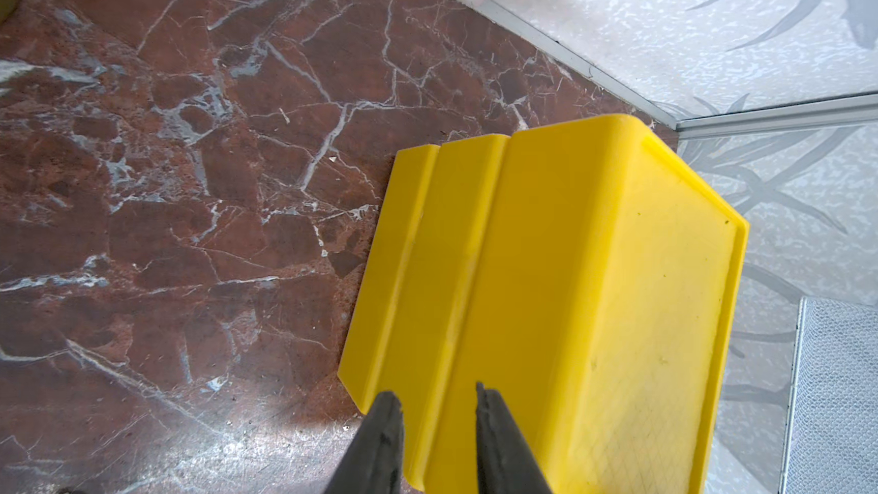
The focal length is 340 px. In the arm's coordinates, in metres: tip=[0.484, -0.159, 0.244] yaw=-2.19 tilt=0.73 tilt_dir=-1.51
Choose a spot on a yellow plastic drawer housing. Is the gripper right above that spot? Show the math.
Yellow plastic drawer housing: at (585, 255)
Spot straight below the gripper: (278, 270)
Gap right in the image ~ 0.080 m
Gap up in the image ~ 0.032 m
Image right, in the arm's axes = (cos(yaw), sin(yaw)) = (cos(-2.19), sin(-2.19)) = (-0.580, -0.814)
Image up, in the arm's axes = (-sin(yaw), cos(yaw)) = (0.814, -0.580)
Move = gap right * image right + gap up * image up = 0.080 * (-0.580, -0.814) + 0.032 * (0.814, -0.580) = (-0.020, -0.084) m
New position = tip + move = (0.484, -0.159) + (-0.020, -0.084) = (0.464, -0.243) m
Length of the move = sqrt((-0.020)**2 + (-0.084)**2) = 0.086 m
Lined up (within 0.02 m)? 0.086 >= 0.02, so no
